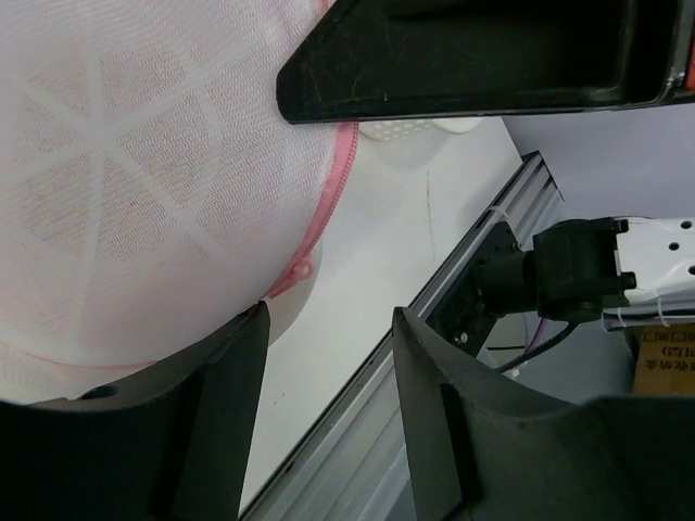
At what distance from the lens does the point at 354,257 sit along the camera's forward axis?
1.204 feet

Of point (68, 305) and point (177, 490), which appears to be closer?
point (177, 490)

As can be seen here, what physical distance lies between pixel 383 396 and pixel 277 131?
28.9 centimetres

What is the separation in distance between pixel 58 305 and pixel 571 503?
14.1cm

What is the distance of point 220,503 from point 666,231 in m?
0.374

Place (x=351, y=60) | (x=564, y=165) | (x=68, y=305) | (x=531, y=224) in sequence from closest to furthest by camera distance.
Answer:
(x=351, y=60), (x=68, y=305), (x=531, y=224), (x=564, y=165)

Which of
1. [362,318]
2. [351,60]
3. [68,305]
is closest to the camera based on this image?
[351,60]

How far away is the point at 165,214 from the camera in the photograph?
0.396 ft

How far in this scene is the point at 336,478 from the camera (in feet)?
1.029

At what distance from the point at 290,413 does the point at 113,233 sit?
0.707 ft

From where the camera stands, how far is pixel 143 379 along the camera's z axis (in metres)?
0.083

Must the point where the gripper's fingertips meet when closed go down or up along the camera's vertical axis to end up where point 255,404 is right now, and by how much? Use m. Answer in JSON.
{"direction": "down", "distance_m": 0.027}

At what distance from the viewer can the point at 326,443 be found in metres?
0.313

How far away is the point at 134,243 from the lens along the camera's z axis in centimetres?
12.3

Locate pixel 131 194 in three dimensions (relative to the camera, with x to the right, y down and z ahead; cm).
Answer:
(-6.0, -1.9, 11.8)

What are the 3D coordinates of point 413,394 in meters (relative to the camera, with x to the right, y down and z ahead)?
(0.017, 0.034, 0.109)

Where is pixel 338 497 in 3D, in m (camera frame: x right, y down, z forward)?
(-0.006, 0.173, 0.311)

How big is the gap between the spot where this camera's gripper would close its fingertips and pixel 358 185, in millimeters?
254

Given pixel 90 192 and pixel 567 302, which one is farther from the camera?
pixel 567 302

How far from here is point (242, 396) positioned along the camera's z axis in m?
0.115

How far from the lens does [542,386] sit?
1.723ft

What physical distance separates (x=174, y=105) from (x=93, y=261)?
5.1 centimetres

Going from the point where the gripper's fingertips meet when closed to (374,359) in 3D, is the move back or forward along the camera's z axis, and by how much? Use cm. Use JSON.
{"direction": "forward", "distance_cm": 21.1}

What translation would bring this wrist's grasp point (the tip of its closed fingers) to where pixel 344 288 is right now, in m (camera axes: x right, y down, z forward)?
(0.005, 0.003, 0.205)

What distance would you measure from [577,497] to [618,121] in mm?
657

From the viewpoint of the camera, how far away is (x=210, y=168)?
0.118 m

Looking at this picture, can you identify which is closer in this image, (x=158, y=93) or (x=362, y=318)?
(x=158, y=93)
